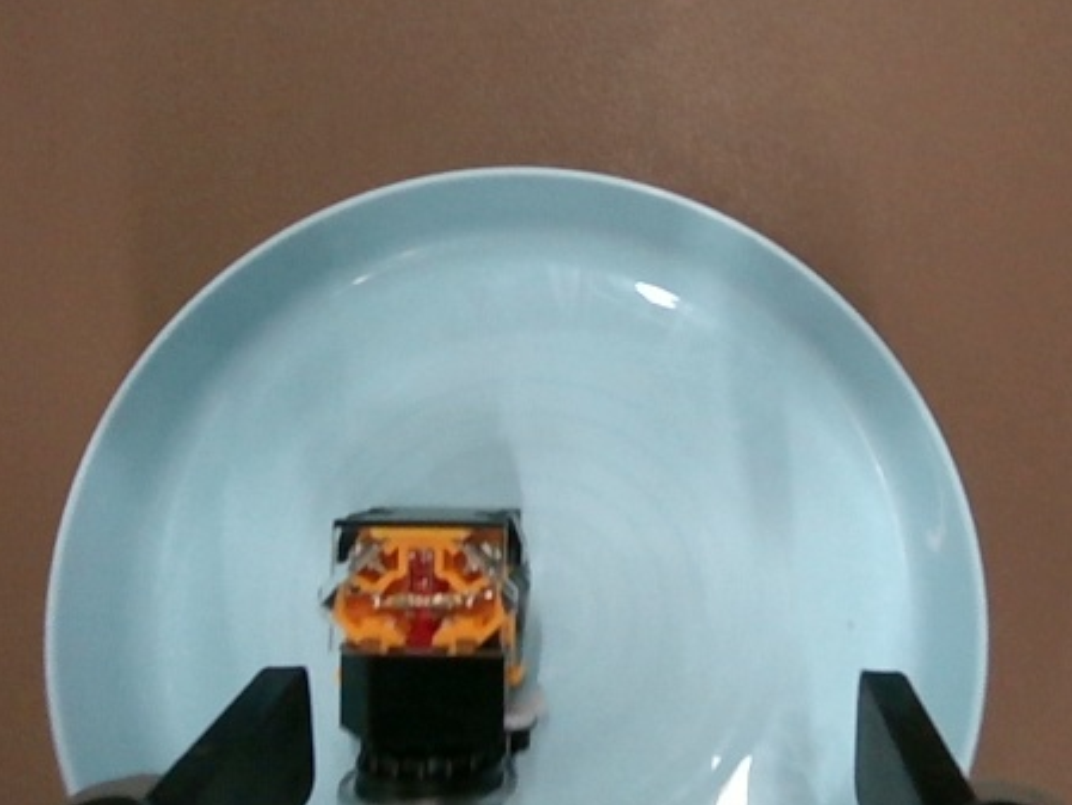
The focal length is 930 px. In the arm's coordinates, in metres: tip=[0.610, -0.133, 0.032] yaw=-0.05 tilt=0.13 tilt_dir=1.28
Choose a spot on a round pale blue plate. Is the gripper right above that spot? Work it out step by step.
Round pale blue plate: pixel (516, 383)
Going straight down, the gripper lands at: (589, 668)
Error right in the picture ≈ -0.014 m
Error up in the picture ≈ 0.061 m
Picture right, in the arm's axes = (cos(yaw), sin(yaw)) = (cos(-0.05), sin(-0.05)) = (0.999, -0.050)
Picture up, in the arm's axes = (-sin(yaw), cos(yaw)) = (0.050, 0.999)
Move = error right × picture right + error up × picture up = -0.014 × (0.999, -0.050) + 0.061 × (0.050, 0.999) = (-0.011, 0.062) m
Goal = tip + move = (0.610, -0.133) + (-0.011, 0.062) = (0.599, -0.071) m
Length of the move = √((-0.011)² + 0.062²) = 0.063 m
Lined up (within 0.02 m)? 0.063 ≥ 0.02, so no
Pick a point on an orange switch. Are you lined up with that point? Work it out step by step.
Orange switch: pixel (426, 684)
Going straight down, the gripper lands at: (589, 668)
Error right in the picture ≈ -0.028 m
Error up in the picture ≈ 0.006 m
Picture right, in the arm's axes = (cos(yaw), sin(yaw)) = (cos(-0.05), sin(-0.05)) = (0.999, -0.050)
Picture up, in the arm's axes = (-sin(yaw), cos(yaw)) = (0.050, 0.999)
Move = error right × picture right + error up × picture up = -0.028 × (0.999, -0.050) + 0.006 × (0.050, 0.999) = (-0.028, 0.007) m
Goal = tip + move = (0.610, -0.133) + (-0.028, 0.007) = (0.582, -0.126) m
Length of the move = √((-0.028)² + 0.007²) = 0.029 m
Lined up (within 0.02 m)? 0.029 ≥ 0.02, so no
